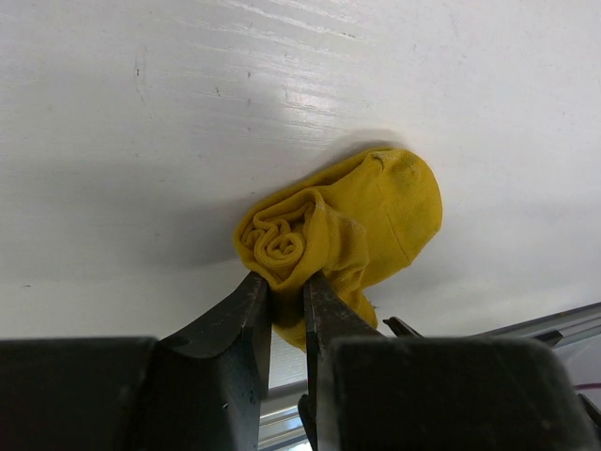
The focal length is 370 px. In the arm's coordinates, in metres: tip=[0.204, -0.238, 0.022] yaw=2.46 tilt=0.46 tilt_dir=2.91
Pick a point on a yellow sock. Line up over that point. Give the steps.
Yellow sock: pixel (355, 221)
Where the gripper would land: (275, 247)
Offset right in the picture ≈ 0.027 m
Offset up in the picture ≈ 0.019 m
Picture right, in the arm's axes = (cos(yaw), sin(yaw)) = (cos(2.46), sin(2.46)) = (-0.777, 0.630)
Picture up, in the arm's axes = (-sin(yaw), cos(yaw)) = (-0.630, -0.777)
Move = offset right × picture right + offset up × picture up = 0.027 × (-0.777, 0.630) + 0.019 × (-0.630, -0.777) = (-0.033, 0.002) m
New position = tip + move = (0.204, -0.238) + (-0.033, 0.002) = (0.171, -0.236) m
Length of the move = √((-0.033)² + 0.002²) = 0.033 m
Lined up before the move (within 0.02 m)? 0.033 ≥ 0.02, so no
